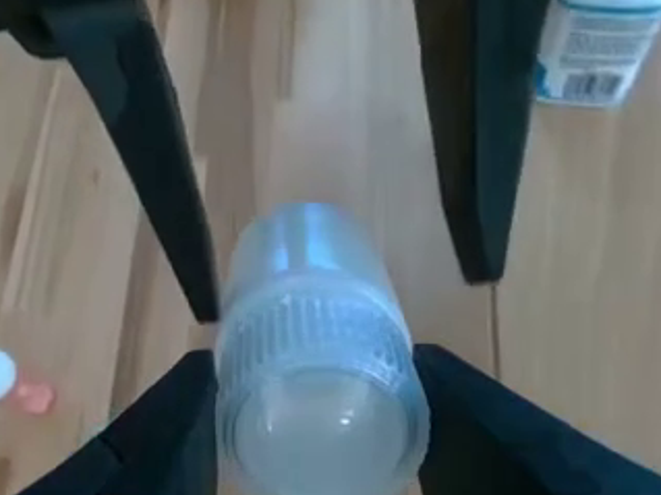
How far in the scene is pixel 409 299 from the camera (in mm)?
405

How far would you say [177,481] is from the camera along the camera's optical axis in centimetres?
6.7

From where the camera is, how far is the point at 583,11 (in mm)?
233

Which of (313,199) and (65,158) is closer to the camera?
(313,199)

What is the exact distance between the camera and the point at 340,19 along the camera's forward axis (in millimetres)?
496

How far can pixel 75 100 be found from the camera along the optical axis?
48.8 centimetres

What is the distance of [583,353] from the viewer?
23.8 centimetres

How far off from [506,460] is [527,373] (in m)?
0.173

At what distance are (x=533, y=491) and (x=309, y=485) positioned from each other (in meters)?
0.038

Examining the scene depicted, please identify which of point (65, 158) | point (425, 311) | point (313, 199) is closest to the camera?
point (425, 311)

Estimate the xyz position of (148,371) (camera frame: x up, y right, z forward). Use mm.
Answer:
(-76, -112, 397)

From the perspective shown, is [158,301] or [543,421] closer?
[543,421]

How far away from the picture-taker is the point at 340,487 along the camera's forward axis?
0.097m

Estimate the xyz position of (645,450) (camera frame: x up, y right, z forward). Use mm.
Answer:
(-65, 99, 224)

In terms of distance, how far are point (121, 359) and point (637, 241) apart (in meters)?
0.290

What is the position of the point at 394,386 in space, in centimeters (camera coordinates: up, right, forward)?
(-1.9, 0.9, 9.3)

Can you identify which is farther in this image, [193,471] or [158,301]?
[158,301]

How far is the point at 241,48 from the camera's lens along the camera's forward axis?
0.494 metres

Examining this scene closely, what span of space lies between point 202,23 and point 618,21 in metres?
0.349

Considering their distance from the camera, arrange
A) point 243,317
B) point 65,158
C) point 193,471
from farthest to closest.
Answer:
point 65,158 → point 243,317 → point 193,471

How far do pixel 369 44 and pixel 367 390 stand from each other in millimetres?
426

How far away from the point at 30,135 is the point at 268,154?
0.603 feet

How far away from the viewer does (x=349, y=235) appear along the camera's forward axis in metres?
0.137
